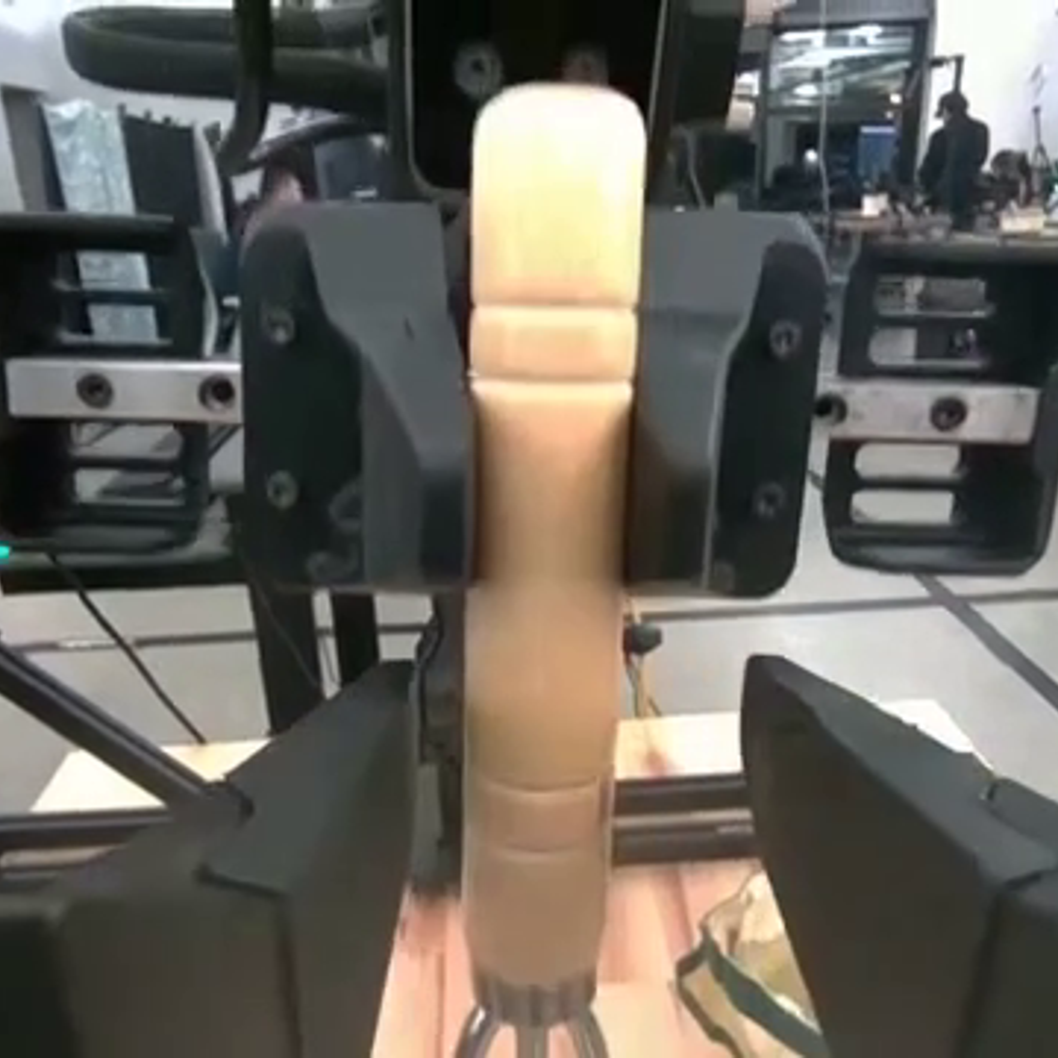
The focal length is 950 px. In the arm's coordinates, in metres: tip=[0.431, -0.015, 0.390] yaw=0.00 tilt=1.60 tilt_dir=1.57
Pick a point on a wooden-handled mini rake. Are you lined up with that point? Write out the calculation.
Wooden-handled mini rake: pixel (548, 442)
Going straight down, the gripper lands at: (586, 696)
Gap right in the image ~ -0.004 m
Gap up in the image ~ -0.007 m (measured in the arm's xy plane; from this camera angle, the point appears above the landing spot)
Image right, in the arm's axes = (cos(yaw), sin(yaw)) = (cos(0.00), sin(0.00)) = (1.000, 0.000)
Image up, in the arm's axes = (-sin(yaw), cos(yaw)) = (0.000, 1.000)
Move = gap right * image right + gap up * image up = -0.004 * (1.000, 0.000) + (-0.007) * (0.000, 1.000) = (-0.004, -0.007) m
Goal = tip + move = (0.431, -0.015) + (-0.004, -0.007) = (0.427, -0.022) m
Length of the move = sqrt((-0.004)**2 + (-0.007)**2) = 0.008 m
Lined up (within 0.02 m)? 0.008 < 0.02, so yes
